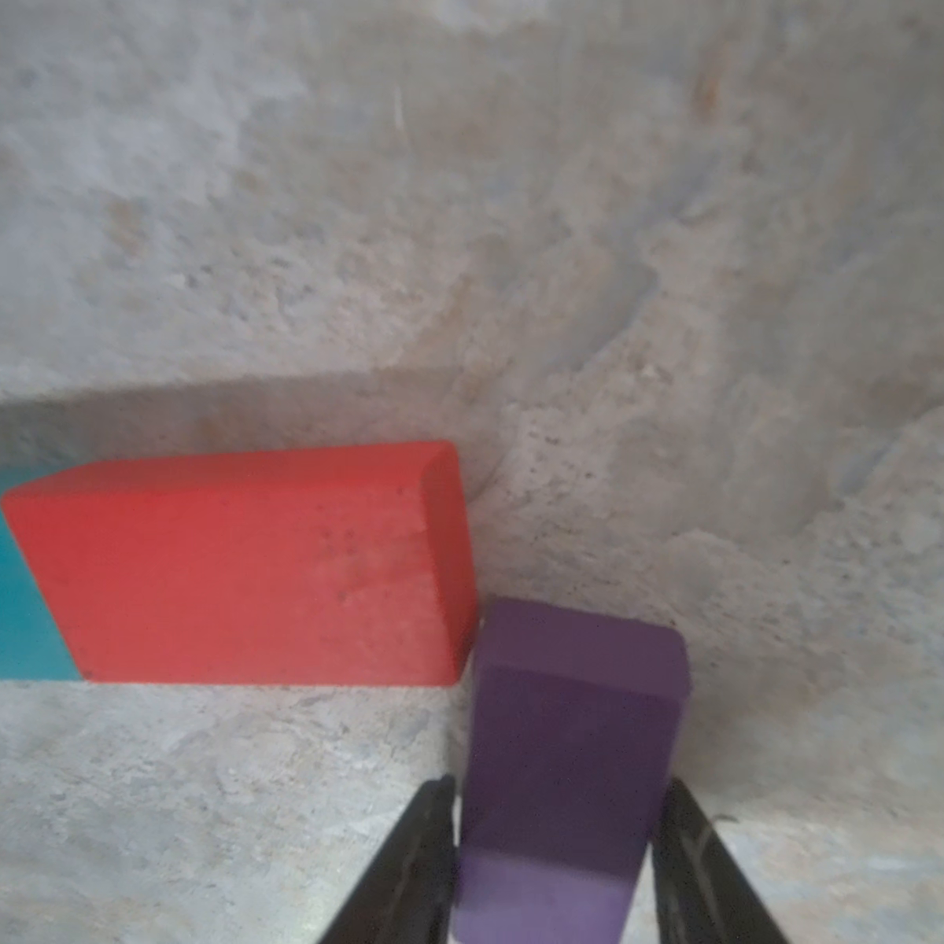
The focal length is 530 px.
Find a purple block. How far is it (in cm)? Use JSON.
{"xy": [564, 716], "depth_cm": 7.5}
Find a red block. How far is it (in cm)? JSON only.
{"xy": [244, 568], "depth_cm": 7.1}
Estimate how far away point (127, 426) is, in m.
0.085
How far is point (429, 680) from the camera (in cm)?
7.4
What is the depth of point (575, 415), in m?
0.075
